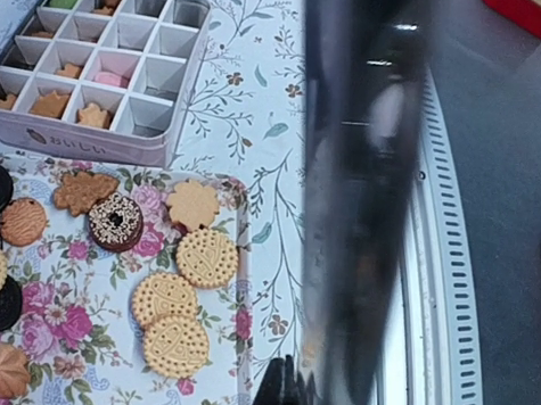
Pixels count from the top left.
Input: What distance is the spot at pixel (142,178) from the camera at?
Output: The depth is 31.2 cm.
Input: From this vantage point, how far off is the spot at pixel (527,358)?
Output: Around 32.9 cm.
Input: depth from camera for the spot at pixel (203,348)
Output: 26.1 cm from the camera.
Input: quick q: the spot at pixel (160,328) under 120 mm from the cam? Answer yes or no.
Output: No.
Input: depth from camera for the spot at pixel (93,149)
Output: About 29.4 cm.
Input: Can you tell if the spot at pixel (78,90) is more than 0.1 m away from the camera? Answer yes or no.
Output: Yes.
